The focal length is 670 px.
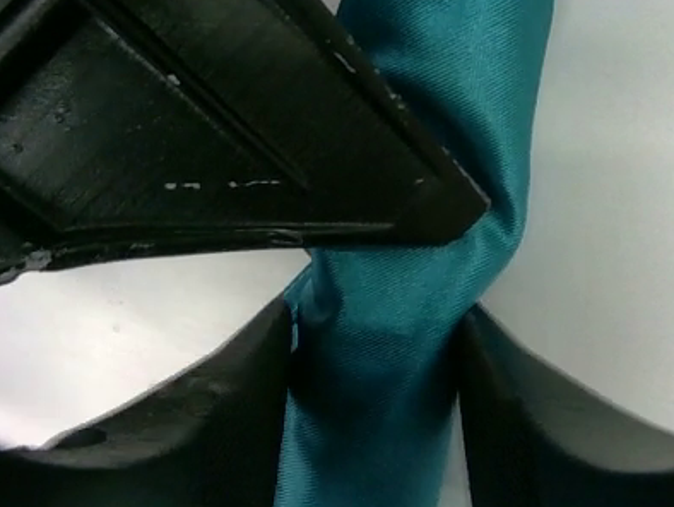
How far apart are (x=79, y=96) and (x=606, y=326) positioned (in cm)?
10.7

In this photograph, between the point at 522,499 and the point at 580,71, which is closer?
the point at 522,499

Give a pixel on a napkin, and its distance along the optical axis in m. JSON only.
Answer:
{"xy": [455, 4], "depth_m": 0.120}

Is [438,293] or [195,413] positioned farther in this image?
[438,293]

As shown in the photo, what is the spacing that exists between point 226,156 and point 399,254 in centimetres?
4.2

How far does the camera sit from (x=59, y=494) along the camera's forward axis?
0.043 m

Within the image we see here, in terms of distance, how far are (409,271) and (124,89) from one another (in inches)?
2.44

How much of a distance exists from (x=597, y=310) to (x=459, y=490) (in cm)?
5.5

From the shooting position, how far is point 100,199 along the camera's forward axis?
104 millimetres

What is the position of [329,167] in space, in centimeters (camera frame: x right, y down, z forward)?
(-0.1, -1.4, 11.2)

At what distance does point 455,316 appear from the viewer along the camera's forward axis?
13.3cm

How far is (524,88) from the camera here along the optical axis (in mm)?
126

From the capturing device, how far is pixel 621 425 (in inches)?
3.14

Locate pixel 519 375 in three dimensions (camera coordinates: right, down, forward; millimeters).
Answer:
(27, 18, 100)

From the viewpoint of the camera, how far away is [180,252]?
11.1 cm

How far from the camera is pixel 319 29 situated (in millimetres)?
101

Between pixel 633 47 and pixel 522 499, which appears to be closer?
pixel 522 499

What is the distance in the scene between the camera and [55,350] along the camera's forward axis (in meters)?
0.226
